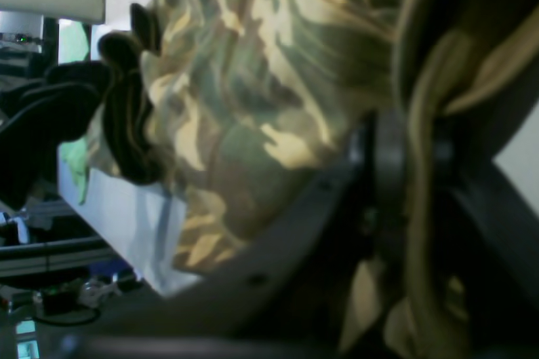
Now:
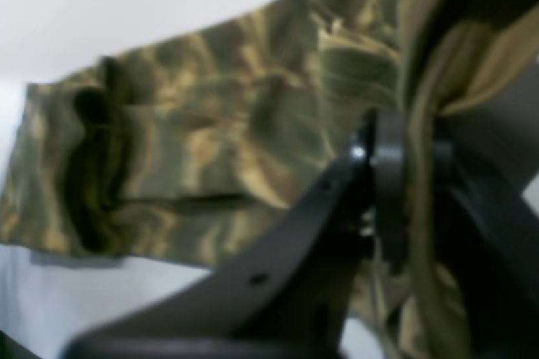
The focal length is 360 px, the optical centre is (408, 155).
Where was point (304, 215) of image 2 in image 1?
on the gripper
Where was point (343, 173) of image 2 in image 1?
on the gripper
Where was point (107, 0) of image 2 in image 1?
out of view
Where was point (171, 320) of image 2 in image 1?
on the gripper
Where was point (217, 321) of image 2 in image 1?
on the gripper
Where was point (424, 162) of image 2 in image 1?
on the gripper
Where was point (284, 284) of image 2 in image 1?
on the gripper
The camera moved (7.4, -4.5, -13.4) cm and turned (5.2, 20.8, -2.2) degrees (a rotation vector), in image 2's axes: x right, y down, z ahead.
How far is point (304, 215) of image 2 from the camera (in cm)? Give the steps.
In image 1: it moves with the camera, so can't triangulate
Estimated depth: about 7.5 cm
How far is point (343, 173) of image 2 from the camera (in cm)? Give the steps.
In image 1: it moves with the camera, so can't triangulate
Estimated depth: about 9.0 cm
